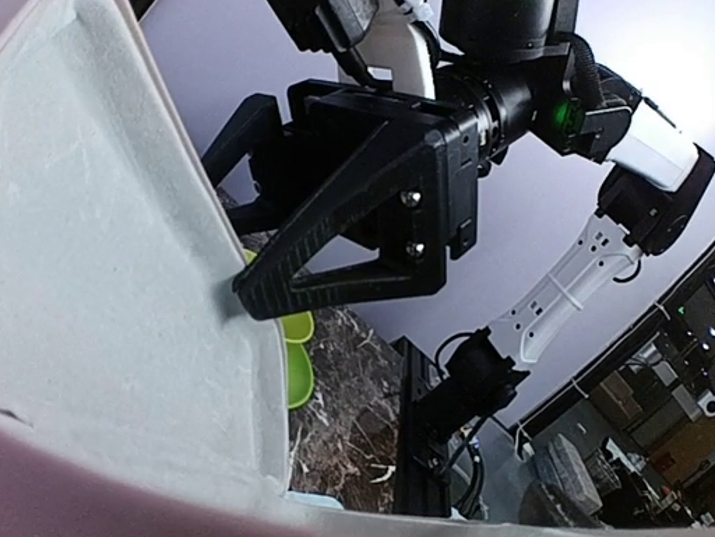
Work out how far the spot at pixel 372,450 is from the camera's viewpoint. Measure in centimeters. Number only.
46.7
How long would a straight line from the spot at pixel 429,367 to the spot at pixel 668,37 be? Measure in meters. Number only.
0.679
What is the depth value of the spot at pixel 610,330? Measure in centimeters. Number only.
75.5
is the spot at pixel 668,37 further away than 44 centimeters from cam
yes
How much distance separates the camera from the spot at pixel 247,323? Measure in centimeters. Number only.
16.5
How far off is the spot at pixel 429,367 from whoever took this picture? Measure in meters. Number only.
0.760
